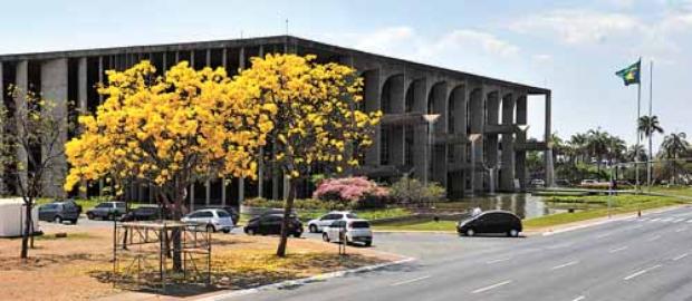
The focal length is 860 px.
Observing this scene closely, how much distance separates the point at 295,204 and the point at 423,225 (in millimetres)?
11049

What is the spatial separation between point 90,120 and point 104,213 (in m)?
35.7

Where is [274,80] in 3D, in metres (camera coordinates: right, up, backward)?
(-2.88, 2.79, -34.41)

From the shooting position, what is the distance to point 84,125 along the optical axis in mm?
32562

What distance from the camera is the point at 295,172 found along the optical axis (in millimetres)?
35281

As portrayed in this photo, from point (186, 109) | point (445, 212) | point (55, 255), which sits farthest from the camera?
point (445, 212)

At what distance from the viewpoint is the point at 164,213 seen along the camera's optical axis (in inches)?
1439

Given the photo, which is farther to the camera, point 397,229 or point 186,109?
point 397,229

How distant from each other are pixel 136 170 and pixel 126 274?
4011 millimetres

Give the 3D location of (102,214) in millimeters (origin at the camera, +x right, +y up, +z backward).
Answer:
(-18185, -4786, -64188)

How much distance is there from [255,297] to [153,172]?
8028mm

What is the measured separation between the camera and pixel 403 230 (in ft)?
186

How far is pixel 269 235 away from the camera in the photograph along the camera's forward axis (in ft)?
164

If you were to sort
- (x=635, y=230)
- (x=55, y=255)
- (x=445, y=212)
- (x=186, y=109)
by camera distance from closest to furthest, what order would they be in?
(x=186, y=109), (x=55, y=255), (x=635, y=230), (x=445, y=212)

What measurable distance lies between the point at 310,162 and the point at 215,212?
17.1m

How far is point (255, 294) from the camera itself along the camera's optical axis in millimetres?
26453

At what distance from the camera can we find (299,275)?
102ft

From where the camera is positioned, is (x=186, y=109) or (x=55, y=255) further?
(x=55, y=255)

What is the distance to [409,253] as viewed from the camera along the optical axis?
132ft

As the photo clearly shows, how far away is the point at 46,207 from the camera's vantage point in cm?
6116

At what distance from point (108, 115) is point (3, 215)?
17.2 metres

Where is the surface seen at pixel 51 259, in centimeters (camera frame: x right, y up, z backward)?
(-1163, -430, -3403)

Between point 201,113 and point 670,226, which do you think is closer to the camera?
point 201,113
